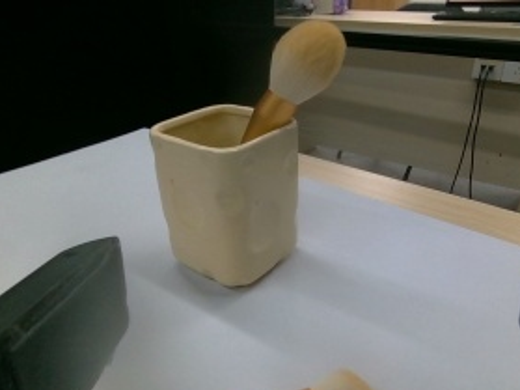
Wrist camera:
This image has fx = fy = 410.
Is the cup too wide to fit in a gripper that opens to 0.07 metres? Return a boolean. True
Should the cup go down or up in the frame in order to reach the gold ferrule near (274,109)? Up
